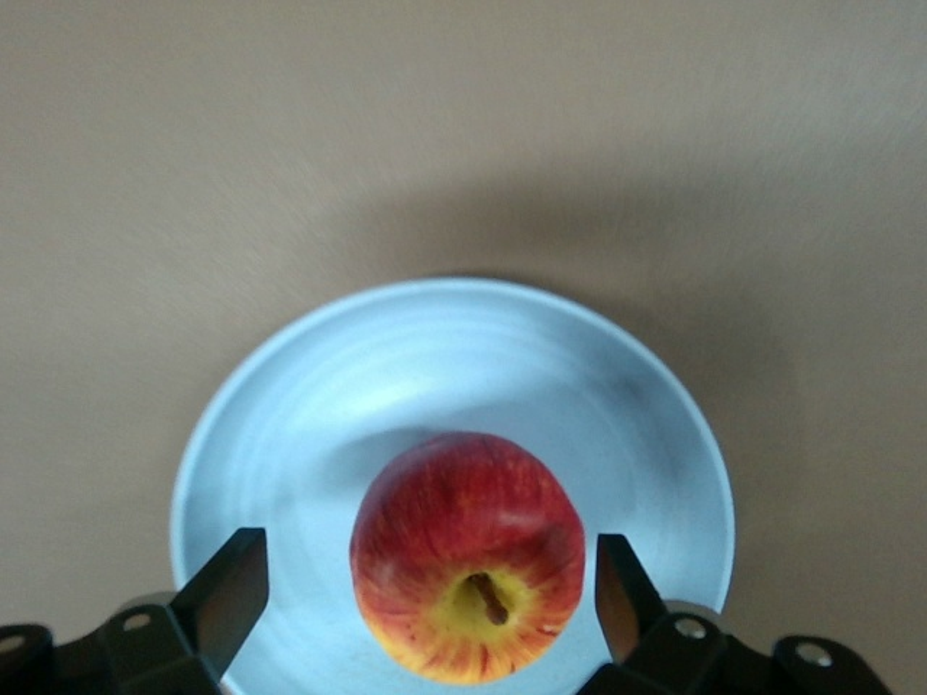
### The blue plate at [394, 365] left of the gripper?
Yes.

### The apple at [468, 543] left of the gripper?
No.

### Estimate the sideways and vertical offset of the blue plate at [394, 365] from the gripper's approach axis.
The gripper should go 16mm to the left and 54mm up.

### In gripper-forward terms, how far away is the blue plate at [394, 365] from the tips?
Estimated 43mm.

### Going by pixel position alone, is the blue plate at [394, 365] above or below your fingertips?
The blue plate at [394, 365] appears above the fingertips in the camera image.

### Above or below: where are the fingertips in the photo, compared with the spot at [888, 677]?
The fingertips appear above the spot at [888, 677] in the photo.

